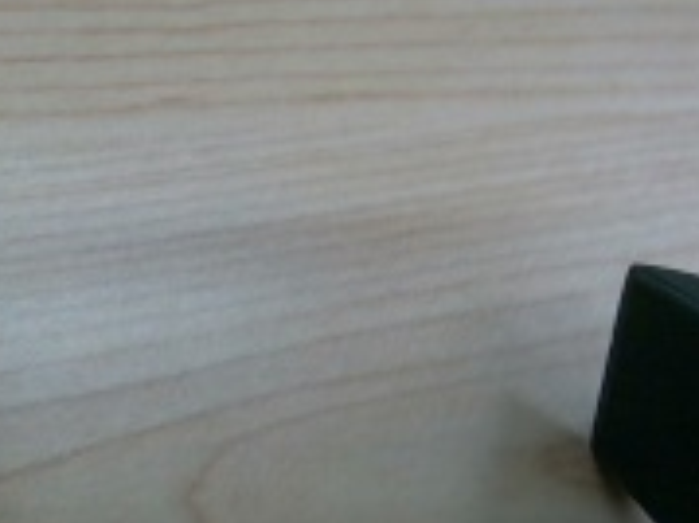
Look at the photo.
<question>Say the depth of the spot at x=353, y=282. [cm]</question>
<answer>Roughly 11.6 cm.</answer>
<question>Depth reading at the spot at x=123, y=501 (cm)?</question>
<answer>Roughly 9.7 cm from the viewpoint.</answer>
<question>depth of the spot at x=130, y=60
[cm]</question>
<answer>I'd say 12.8 cm.</answer>
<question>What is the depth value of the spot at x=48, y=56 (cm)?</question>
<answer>Roughly 12.5 cm from the viewpoint.</answer>
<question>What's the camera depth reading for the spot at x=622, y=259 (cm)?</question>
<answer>I'd estimate 12.4 cm.</answer>
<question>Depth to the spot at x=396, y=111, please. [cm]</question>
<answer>13.1 cm from the camera.</answer>
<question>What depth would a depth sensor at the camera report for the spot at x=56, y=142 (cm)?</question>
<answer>Approximately 11.8 cm.</answer>
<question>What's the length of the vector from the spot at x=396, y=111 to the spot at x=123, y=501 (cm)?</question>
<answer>Looks like 6.9 cm.</answer>
